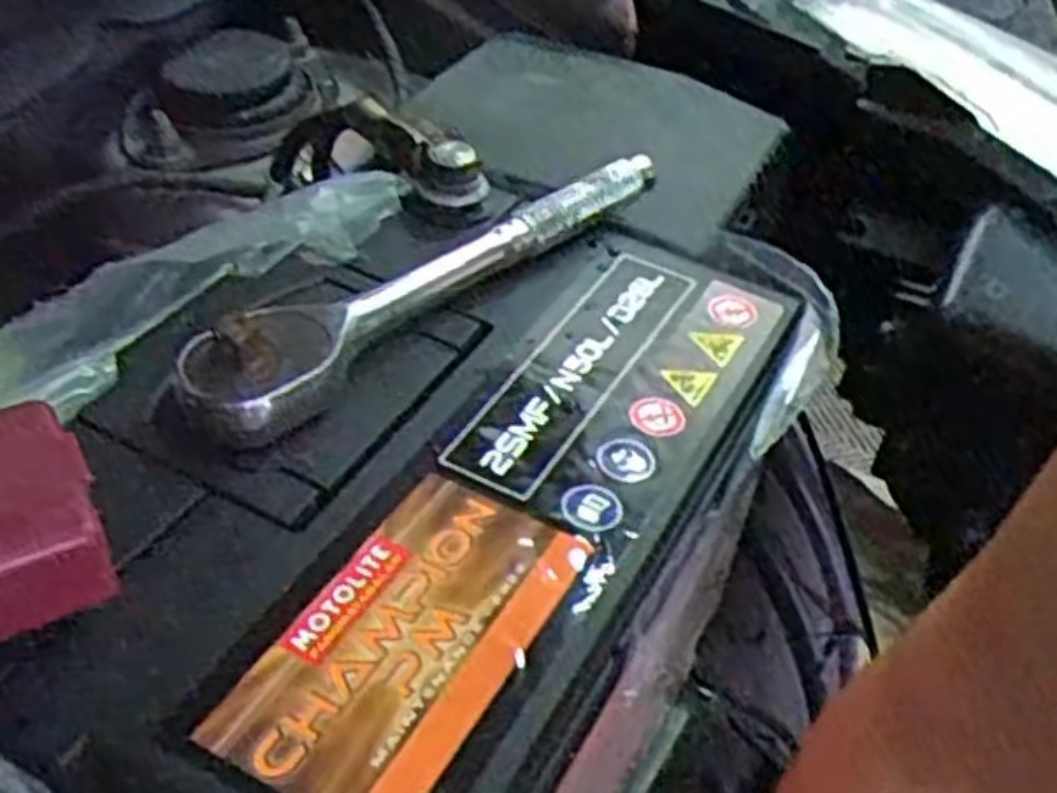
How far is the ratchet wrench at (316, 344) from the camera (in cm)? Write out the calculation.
Edge pixels: (197, 419), (644, 154)
Real size parallel to the image plane: about 16.3 cm
Size in pixels = sqrt((644 - 197)^2 + (419 - 154)^2) = 520 px
Focal length: about 1130 px
Depth = focal length * real size / size in pixels = 1130 * 16.3 / 520 = 35.4 cm
